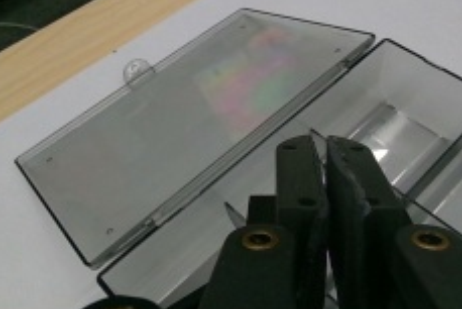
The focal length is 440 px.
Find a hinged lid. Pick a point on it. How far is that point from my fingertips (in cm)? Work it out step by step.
Where the fingertips would meet: pixel (326, 199), depth ≈ 11.4 cm
Hinged lid: pixel (194, 118), depth ≈ 26.4 cm
Forward = object depth - fingertip depth = 26.4 - 11.4 = 15.0 cm
Right of the fingertips ≈ -6.6 cm
Down from the fingertips ≈ -3.9 cm
Total distance = √(forward² + right² + down²) = √(15.0² + (-6.6)² + (-3.9)²) = 16.8 cm
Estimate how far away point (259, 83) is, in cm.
26.6
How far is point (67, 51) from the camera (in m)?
0.344
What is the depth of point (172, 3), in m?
0.373
